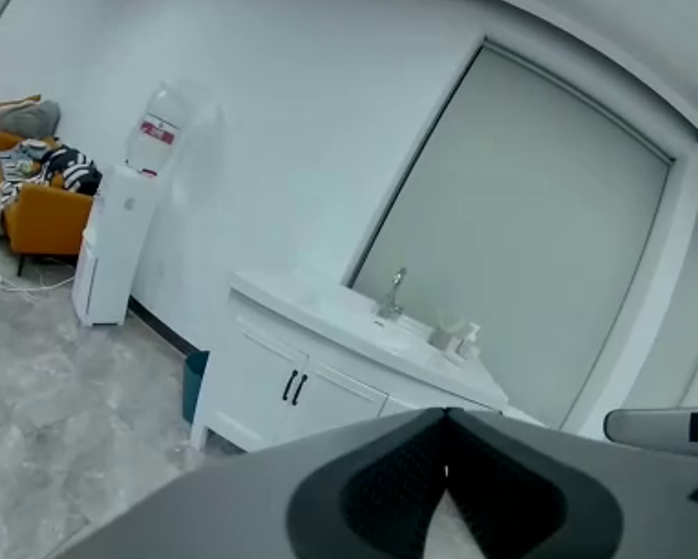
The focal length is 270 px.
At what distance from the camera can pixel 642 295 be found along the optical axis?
99.9 centimetres

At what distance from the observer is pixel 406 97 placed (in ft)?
4.177

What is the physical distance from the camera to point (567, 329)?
1237 mm

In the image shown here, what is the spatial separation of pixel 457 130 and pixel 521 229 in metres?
0.676

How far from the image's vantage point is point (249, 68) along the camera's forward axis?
150.0 cm

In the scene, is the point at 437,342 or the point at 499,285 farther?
the point at 499,285

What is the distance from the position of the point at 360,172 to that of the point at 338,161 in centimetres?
13.0

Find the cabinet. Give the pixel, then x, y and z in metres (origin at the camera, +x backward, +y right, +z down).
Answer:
[289,395], at (-0.947, -0.216, 0.393)

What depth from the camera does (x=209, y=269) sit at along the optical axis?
1.580m

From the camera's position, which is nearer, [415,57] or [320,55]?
[415,57]

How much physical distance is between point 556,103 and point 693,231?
1385mm

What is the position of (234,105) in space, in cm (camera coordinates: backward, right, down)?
(-152.2, -72.8, -100.3)

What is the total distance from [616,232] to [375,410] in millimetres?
1679

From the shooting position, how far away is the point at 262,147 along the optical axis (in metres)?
1.474

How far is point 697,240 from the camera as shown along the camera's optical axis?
91.5 centimetres

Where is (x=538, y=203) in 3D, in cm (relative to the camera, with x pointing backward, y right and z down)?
(-125.4, 102.2, -43.7)

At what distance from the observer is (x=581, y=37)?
880 millimetres
